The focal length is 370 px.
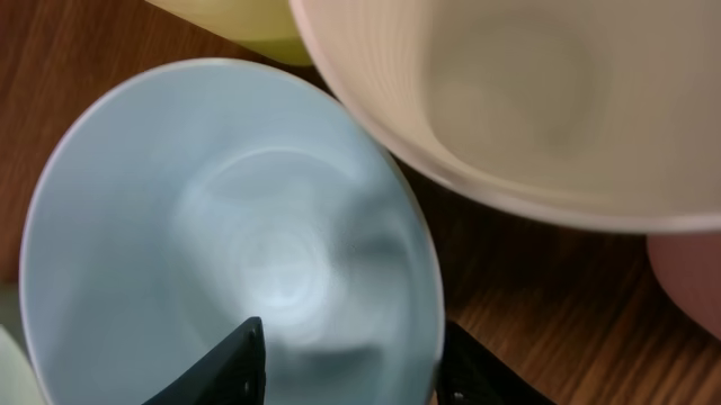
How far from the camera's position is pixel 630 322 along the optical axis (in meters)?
0.109

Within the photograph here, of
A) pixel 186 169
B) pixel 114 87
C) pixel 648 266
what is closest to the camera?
pixel 648 266

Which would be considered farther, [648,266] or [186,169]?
[186,169]

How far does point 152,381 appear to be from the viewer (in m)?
0.123

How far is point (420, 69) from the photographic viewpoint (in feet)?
0.396

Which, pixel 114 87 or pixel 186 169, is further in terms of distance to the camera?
pixel 114 87

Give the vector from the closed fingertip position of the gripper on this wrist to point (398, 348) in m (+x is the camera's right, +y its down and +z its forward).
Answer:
(0.013, 0.012, 0.021)

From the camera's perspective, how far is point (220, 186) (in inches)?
5.29

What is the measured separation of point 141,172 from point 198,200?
0.022 m

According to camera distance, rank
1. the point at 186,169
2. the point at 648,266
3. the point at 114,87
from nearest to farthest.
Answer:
the point at 648,266 → the point at 186,169 → the point at 114,87

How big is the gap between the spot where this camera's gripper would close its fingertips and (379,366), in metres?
0.033

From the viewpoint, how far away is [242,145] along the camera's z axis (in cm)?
12.7

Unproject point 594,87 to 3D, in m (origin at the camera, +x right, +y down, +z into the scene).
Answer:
(0.070, -0.034, 0.107)

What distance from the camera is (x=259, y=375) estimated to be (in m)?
0.089

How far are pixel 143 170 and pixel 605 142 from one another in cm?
14.1

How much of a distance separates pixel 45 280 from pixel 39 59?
0.124 meters

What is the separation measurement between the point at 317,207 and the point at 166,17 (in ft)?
0.344

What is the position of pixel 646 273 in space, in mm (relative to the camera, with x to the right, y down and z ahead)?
(86, 22, 107)

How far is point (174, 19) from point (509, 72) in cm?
13.3

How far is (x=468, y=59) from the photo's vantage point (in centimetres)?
11.9

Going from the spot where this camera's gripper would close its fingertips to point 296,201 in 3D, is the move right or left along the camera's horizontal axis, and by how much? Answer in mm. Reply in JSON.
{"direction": "left", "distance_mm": 21}

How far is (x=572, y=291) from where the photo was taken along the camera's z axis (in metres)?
0.112

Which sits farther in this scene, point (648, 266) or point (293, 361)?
point (293, 361)

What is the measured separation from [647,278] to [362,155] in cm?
9.3

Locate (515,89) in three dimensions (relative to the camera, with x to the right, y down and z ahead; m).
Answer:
(0.050, -0.035, 0.115)

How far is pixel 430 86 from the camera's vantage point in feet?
0.400

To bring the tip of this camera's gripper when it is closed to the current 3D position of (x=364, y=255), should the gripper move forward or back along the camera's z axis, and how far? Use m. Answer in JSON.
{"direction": "forward", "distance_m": 0.029}
